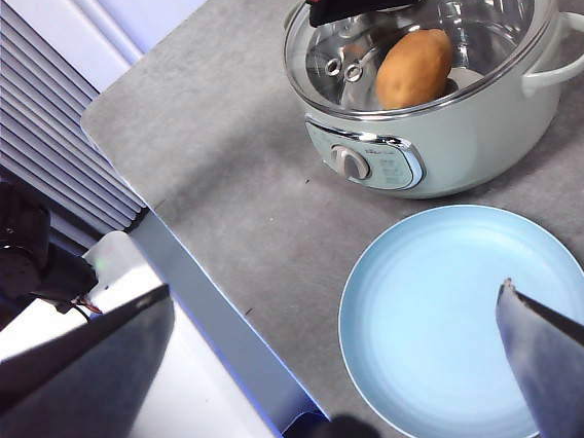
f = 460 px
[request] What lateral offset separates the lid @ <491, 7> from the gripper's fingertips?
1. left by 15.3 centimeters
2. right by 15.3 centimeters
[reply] 2. right by 15.3 centimeters
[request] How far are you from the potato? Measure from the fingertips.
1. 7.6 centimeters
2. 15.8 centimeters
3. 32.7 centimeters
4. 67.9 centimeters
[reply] 3. 32.7 centimeters
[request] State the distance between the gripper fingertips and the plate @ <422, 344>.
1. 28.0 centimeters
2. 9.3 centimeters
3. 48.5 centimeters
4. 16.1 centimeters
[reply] 1. 28.0 centimeters
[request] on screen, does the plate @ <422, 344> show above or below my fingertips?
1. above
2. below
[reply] 2. below
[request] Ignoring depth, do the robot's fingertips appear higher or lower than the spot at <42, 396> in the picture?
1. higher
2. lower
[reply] 1. higher
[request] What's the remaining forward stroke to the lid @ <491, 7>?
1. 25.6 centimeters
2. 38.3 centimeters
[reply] 2. 38.3 centimeters
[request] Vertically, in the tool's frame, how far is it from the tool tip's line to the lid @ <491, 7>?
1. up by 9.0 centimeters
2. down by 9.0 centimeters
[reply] 1. up by 9.0 centimeters
